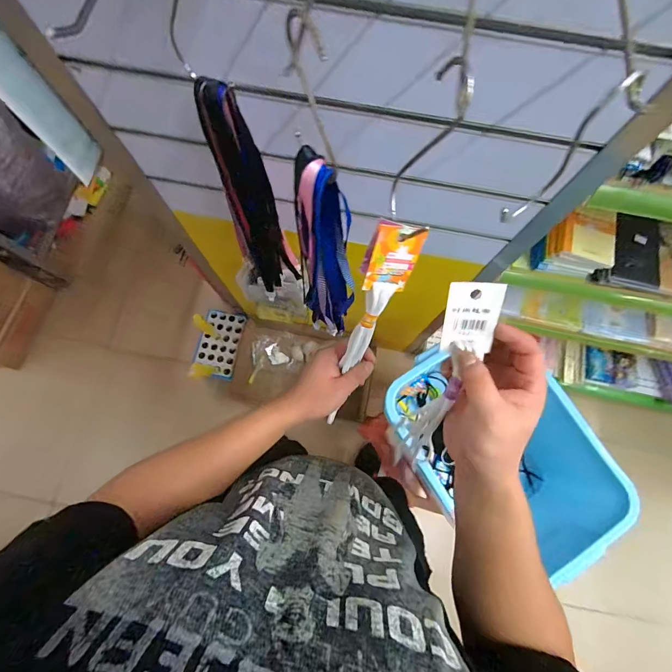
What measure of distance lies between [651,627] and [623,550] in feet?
0.849

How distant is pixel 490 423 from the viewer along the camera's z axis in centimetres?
26.8

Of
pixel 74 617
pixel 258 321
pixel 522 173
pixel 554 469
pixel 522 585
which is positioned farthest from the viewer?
pixel 258 321

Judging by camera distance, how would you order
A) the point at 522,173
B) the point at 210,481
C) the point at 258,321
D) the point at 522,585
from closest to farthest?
1. the point at 522,585
2. the point at 210,481
3. the point at 522,173
4. the point at 258,321

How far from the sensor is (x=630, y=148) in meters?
0.384

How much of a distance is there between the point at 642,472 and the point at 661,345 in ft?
2.991

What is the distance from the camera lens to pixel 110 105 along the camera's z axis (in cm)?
46.4

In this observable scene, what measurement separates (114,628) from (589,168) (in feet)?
1.949

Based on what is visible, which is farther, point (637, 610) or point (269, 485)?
point (637, 610)

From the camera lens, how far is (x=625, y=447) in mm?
1532

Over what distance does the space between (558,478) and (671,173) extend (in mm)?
704

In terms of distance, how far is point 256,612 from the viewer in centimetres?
21.8

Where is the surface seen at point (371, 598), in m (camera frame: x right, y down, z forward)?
(0.025, 0.184, 0.249)

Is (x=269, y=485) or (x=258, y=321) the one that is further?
(x=258, y=321)

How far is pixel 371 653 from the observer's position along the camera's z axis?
0.686ft

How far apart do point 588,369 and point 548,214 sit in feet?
3.421

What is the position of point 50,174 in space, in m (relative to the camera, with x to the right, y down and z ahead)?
(-1.080, -0.613, 1.347)

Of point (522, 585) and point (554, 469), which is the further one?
point (554, 469)

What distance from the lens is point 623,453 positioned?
5.168 feet

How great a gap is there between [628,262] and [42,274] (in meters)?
2.015

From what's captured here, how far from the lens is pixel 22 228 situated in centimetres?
136.2

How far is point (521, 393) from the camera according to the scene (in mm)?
283

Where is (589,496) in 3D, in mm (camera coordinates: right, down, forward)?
(561, 356, 784)
